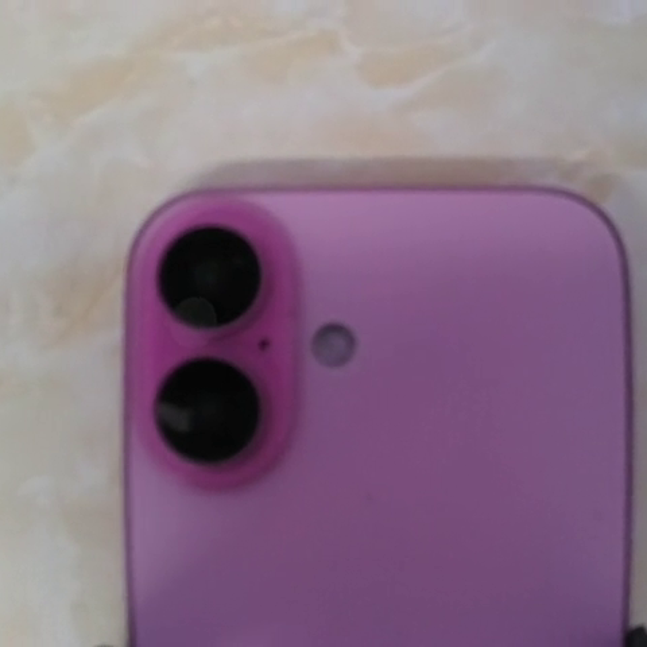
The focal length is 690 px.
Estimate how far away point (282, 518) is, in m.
0.087
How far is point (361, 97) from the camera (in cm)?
10.2
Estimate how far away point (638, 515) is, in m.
0.097
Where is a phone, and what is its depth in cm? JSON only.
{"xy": [379, 398], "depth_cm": 8.8}
